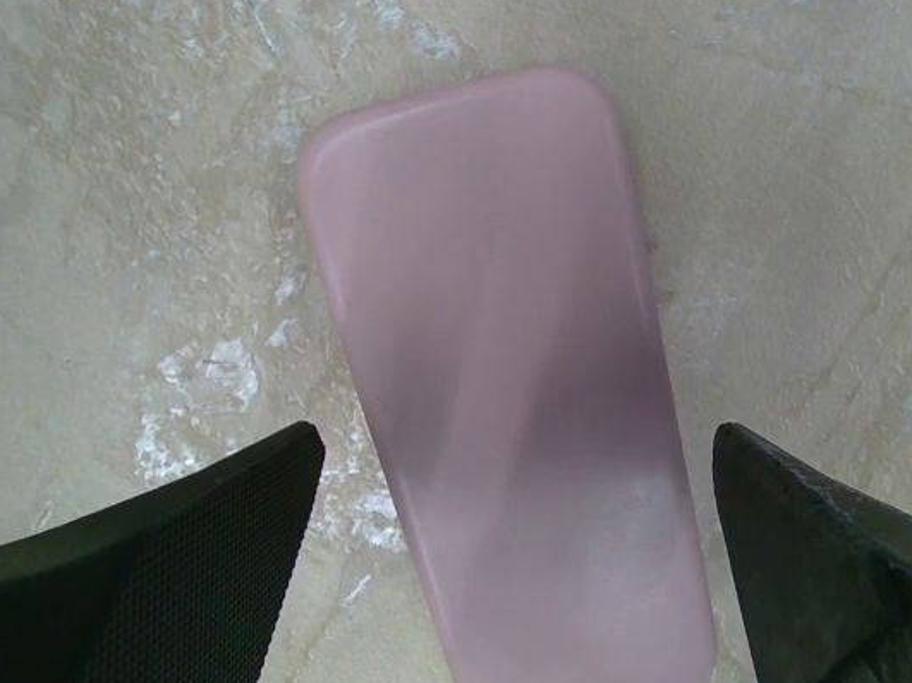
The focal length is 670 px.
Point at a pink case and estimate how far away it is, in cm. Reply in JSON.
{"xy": [473, 210], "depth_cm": 13.8}
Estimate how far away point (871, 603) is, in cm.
7.8
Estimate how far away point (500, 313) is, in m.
0.14
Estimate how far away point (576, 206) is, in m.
0.14
